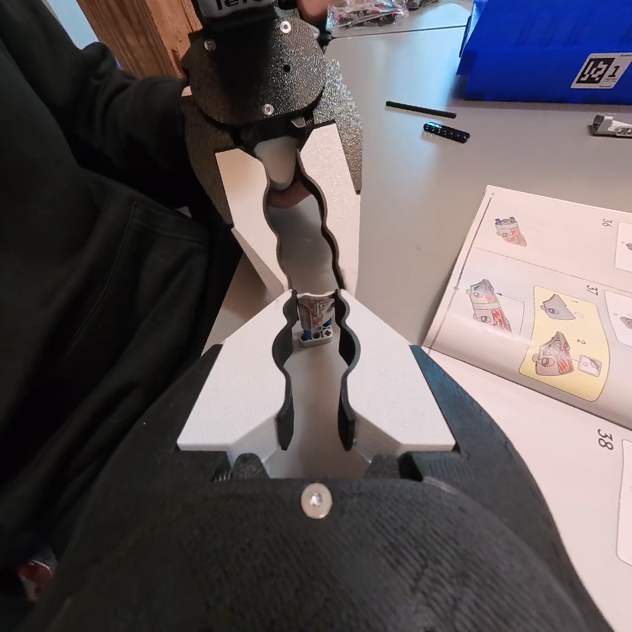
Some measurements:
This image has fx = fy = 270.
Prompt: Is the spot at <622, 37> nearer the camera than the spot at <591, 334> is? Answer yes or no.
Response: No.

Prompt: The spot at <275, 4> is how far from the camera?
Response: Somewhere near 13.6 cm.

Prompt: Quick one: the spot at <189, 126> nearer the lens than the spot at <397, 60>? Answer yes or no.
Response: Yes.

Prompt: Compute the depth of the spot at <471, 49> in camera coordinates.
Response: Roughly 30.5 cm.

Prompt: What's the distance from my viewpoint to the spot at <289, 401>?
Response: The camera is 7.5 cm from the spot at <289, 401>.

